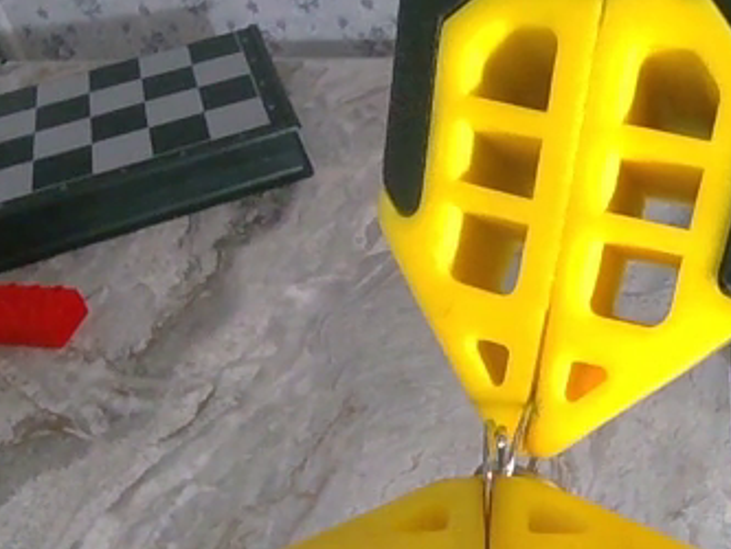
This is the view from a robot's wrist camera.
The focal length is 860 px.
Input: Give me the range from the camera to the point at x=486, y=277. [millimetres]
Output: roughly 122 millimetres
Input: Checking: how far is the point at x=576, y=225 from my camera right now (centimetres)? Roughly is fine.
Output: roughly 10 centimetres
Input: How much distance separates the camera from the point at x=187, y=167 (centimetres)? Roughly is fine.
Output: roughly 59 centimetres
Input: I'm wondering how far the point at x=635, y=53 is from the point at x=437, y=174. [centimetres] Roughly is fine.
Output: roughly 3 centimetres
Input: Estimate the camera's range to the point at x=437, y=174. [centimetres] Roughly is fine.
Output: roughly 11 centimetres
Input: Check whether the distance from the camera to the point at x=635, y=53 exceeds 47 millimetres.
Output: yep
